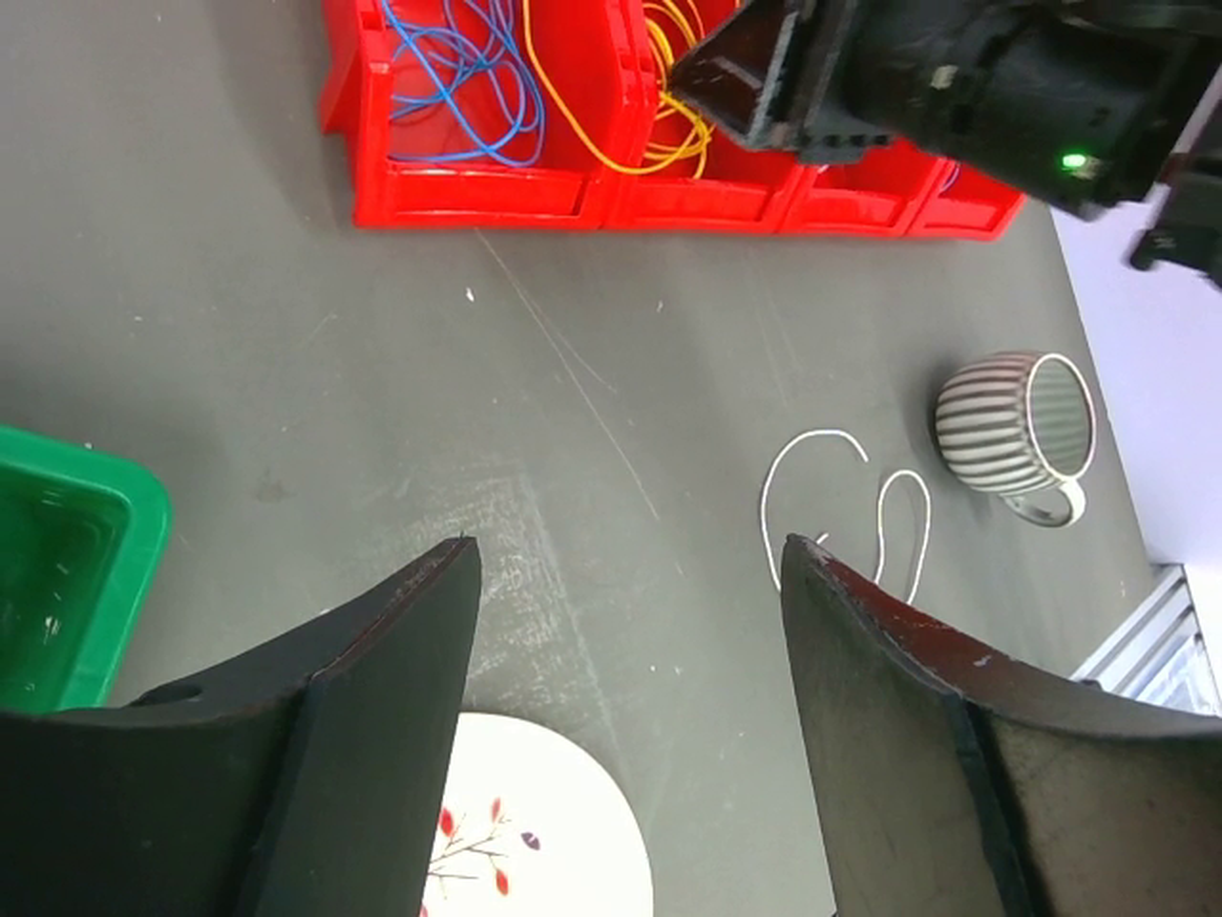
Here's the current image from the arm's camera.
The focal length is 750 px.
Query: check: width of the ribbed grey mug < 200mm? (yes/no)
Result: Yes.
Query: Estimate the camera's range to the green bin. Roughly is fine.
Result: ~241mm.
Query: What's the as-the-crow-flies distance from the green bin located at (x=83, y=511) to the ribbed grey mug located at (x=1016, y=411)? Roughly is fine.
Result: ~496mm.
